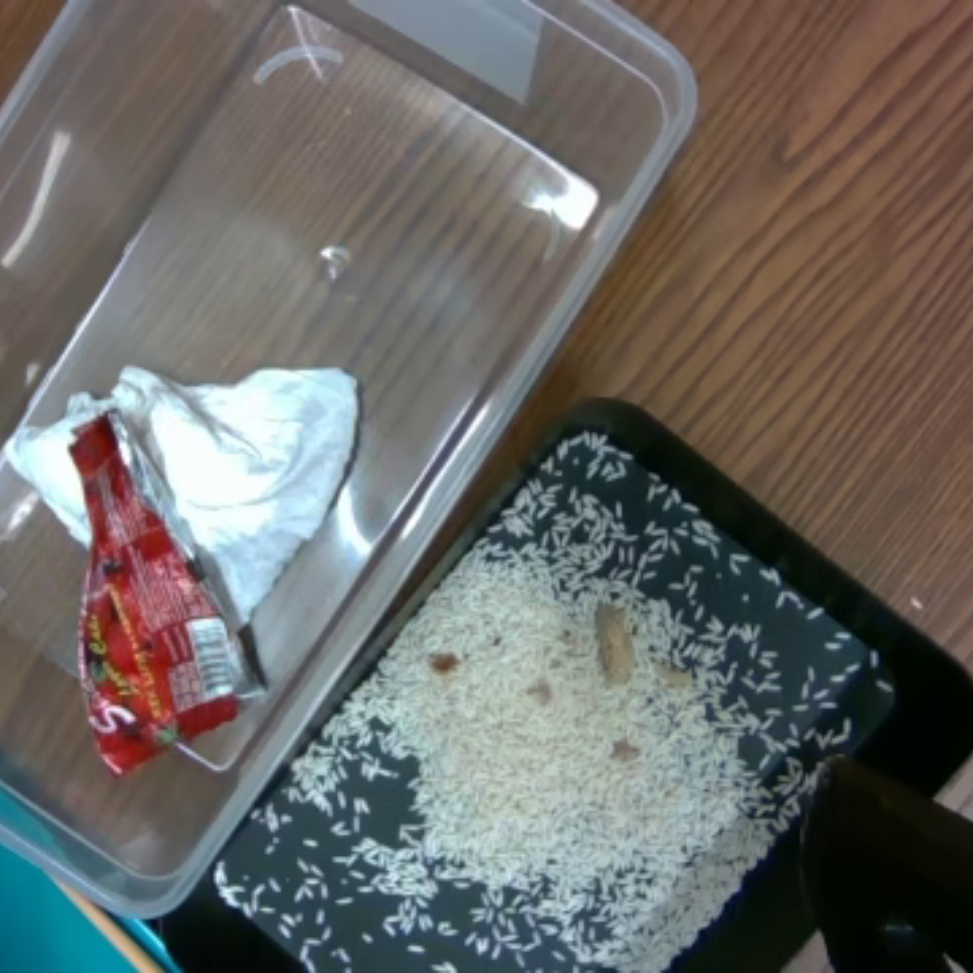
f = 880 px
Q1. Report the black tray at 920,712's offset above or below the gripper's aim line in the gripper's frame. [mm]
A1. 144 mm down

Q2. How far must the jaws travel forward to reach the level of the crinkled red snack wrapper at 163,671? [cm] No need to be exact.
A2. 21 cm

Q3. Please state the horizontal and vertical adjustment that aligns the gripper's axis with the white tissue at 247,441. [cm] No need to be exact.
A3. 5 cm left / 6 cm down

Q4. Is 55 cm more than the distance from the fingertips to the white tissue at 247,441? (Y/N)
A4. Y

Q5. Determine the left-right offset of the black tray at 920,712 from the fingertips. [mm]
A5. 202 mm right

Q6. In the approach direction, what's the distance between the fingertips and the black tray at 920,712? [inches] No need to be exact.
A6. 8 in

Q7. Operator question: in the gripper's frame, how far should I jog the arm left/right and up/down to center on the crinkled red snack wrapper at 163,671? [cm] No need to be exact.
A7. 9 cm left / 14 cm down

